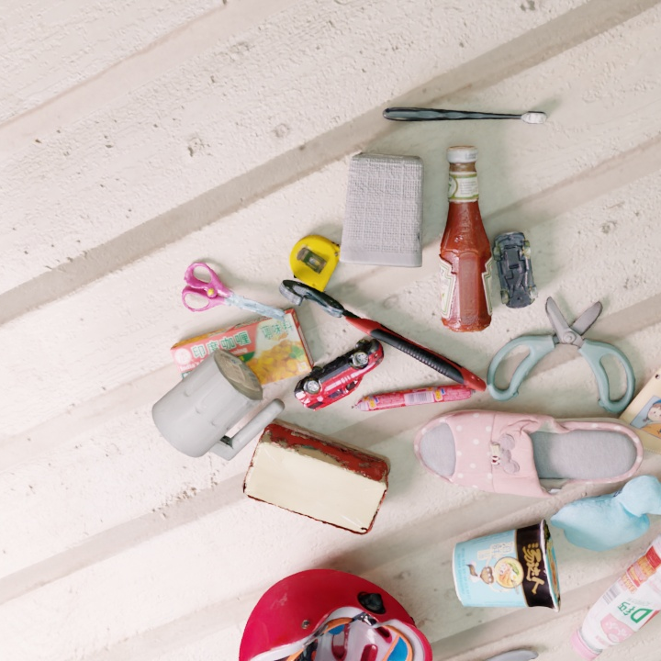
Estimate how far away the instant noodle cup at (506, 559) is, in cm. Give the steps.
Edges: (452, 565), (556, 565)
True size across the line of sight ~ 12.9 cm
Size in pixels = 556 - 452 = 104 px
Focal length ~ 840 px
Distance = focal length * true size / size in pixels = 840 * 12.9 / 104 = 104.2 cm
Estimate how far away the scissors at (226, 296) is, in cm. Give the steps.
Edges: (189, 264), (281, 320)
True size across the line of sight ~ 12.6 cm
Size in pixels = sqrt((281 - 189)**2 + (320 - 264)**2) = 108 px
Distance = focal length * true size / size in pixels = 840 * 12.6 / 108 = 98.0 cm
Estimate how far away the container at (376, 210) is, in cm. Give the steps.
Edges: (381, 154), (381, 265)
True size across the line of sight ~ 12.2 cm
Size in pixels = 265 - 154 = 111 px
Distance = focal length * true size / size in pixels = 840 * 12.2 / 111 = 92.3 cm
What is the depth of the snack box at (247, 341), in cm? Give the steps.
Edges: (180, 375), (304, 339)
True size across the line of sight ~ 15.5 cm
Size in pixels = sqrt((304 - 180)**2 + (375 - 339)**2) = 129 px
Distance = focal length * true size / size in pixels = 840 * 15.5 / 129 = 100.9 cm
